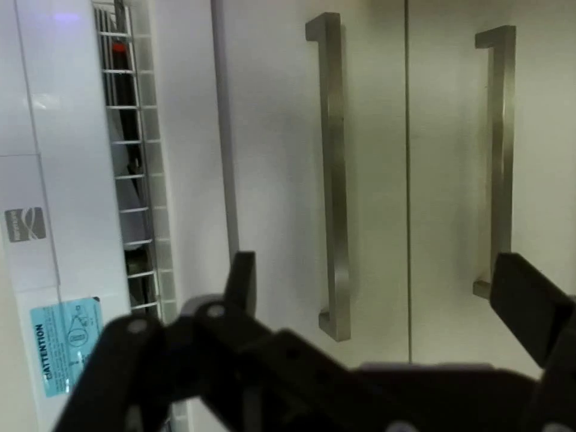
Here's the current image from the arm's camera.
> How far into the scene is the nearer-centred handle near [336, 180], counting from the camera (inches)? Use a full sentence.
The scene depth at the nearer-centred handle near [336, 180] is 12.3 inches.
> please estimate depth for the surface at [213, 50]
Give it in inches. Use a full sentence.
In camera coordinates, the surface at [213, 50] has a depth of 11.1 inches.
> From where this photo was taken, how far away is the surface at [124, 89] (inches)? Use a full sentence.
The photo places the surface at [124, 89] at a depth of 17.9 inches.
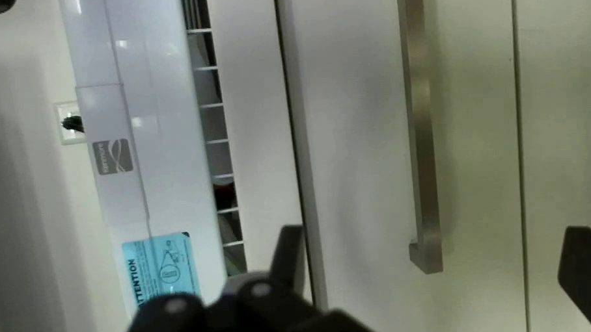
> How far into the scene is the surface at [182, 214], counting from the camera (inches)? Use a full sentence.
The scene depth at the surface at [182, 214] is 18.4 inches.
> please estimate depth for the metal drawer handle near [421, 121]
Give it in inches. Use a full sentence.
In camera coordinates, the metal drawer handle near [421, 121] has a depth of 11.2 inches.
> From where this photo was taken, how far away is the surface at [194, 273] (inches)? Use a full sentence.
The photo places the surface at [194, 273] at a depth of 18.7 inches.
